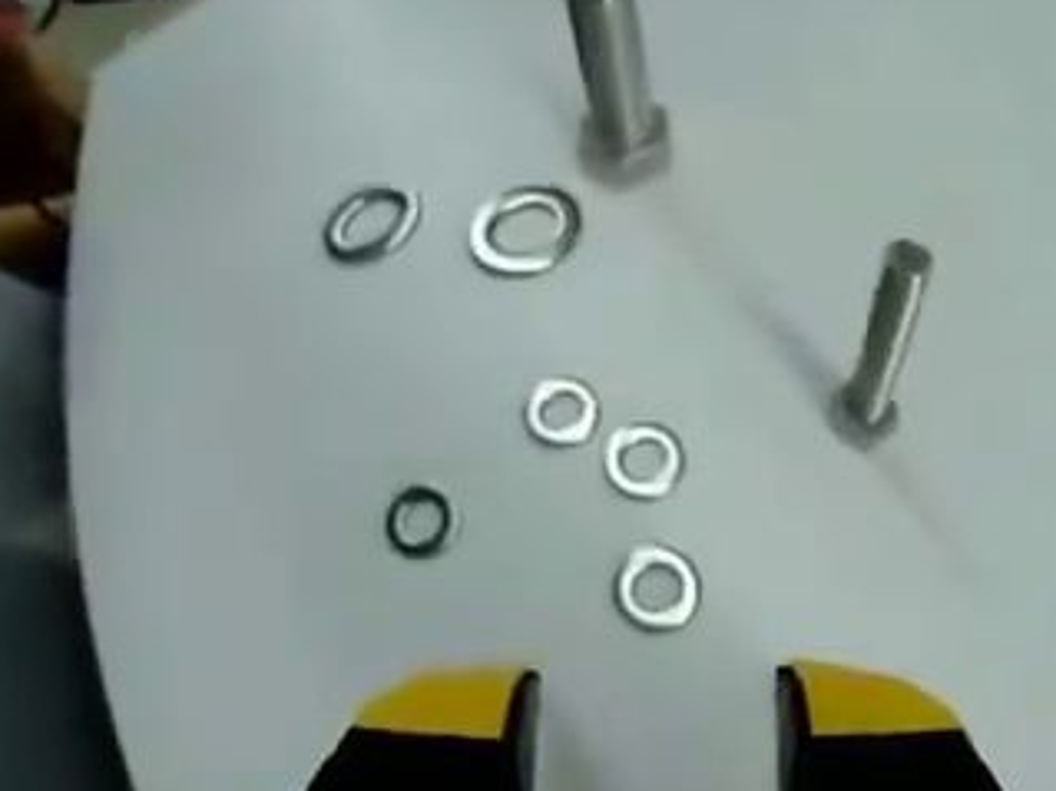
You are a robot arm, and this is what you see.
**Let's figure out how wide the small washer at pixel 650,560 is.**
1.8 cm.

